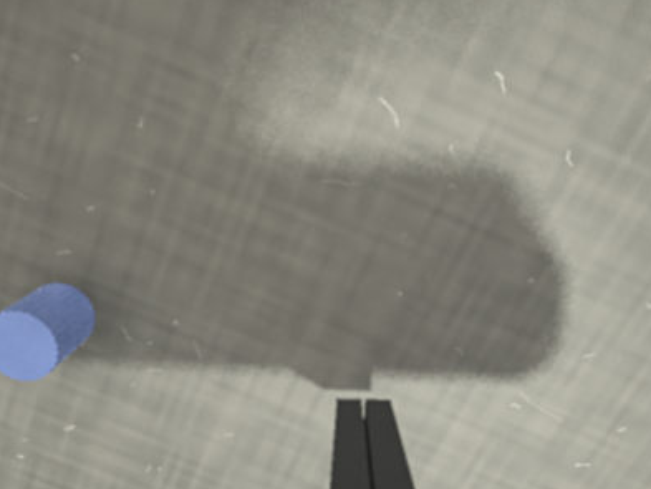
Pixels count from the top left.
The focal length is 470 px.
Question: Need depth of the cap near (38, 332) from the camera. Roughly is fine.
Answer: It's 122 mm away.

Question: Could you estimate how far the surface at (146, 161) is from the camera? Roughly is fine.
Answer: That's 128 mm.

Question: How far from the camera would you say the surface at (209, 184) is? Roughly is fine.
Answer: The camera is 129 mm from the surface at (209, 184).

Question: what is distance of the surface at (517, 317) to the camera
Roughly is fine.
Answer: About 137 mm from the camera.

